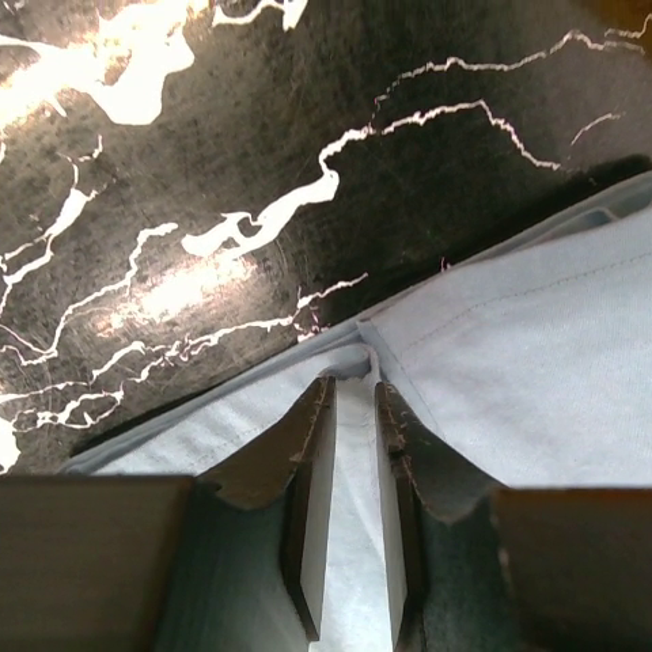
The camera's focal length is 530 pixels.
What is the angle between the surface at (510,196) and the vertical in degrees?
90
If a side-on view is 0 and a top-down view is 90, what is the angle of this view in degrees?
65
